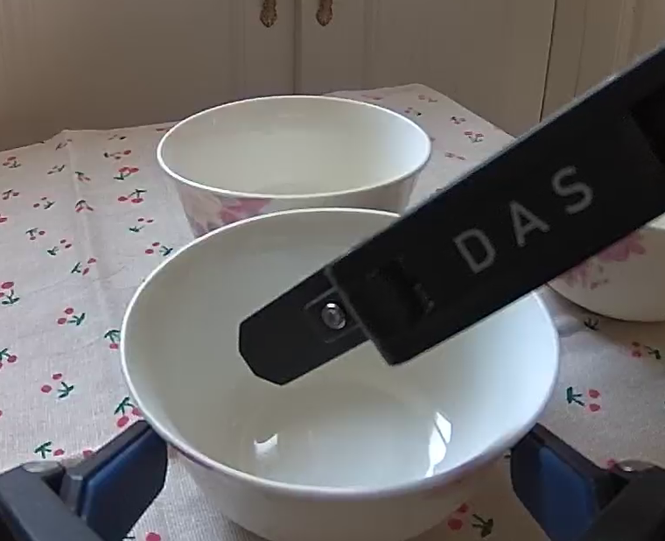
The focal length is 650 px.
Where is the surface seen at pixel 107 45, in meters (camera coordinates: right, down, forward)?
(-0.229, -0.228, 0.608)

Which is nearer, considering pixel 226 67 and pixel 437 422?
pixel 437 422

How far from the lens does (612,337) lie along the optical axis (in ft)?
0.77

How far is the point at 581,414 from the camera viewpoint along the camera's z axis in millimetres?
203

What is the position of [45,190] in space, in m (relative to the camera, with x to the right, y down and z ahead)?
(-0.163, -0.046, 0.344)

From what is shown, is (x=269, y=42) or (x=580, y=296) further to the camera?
(x=269, y=42)

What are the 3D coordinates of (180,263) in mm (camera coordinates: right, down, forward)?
(-41, -2, 173)

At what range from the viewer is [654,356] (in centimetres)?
22.4

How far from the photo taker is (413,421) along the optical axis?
0.18 m

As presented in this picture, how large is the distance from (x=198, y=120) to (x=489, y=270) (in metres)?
0.22

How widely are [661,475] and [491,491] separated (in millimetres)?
89

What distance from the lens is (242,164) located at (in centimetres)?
29.8

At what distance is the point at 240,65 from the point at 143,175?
14.22 inches

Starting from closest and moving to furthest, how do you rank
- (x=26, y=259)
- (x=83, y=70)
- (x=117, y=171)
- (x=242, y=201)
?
1. (x=242, y=201)
2. (x=26, y=259)
3. (x=117, y=171)
4. (x=83, y=70)

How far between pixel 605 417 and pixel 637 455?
0.061 feet

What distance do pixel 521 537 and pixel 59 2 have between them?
613mm

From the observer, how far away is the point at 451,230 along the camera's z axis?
9.1 centimetres

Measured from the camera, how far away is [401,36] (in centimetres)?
73.6

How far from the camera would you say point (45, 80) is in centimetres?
59.6

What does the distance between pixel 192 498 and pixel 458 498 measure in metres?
0.08

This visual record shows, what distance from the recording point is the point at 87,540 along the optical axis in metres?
0.08

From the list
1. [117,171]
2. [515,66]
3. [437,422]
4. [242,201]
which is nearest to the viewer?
[437,422]

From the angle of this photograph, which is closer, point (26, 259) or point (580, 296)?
point (580, 296)
